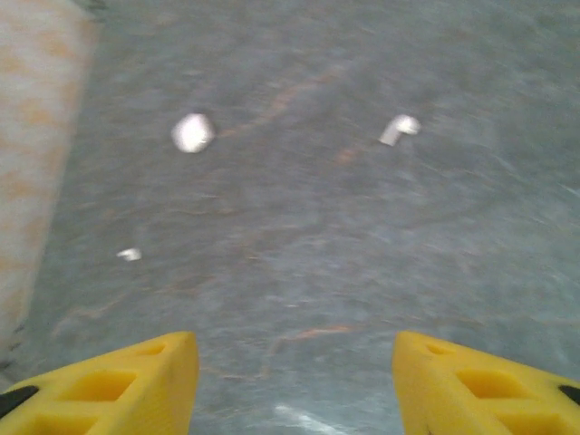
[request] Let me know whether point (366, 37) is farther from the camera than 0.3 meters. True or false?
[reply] true
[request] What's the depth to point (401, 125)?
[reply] around 0.333 meters
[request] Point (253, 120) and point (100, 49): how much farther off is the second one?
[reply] around 0.214 meters
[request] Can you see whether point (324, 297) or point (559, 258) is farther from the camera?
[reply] point (324, 297)
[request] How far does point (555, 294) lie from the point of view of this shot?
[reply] around 0.257 meters
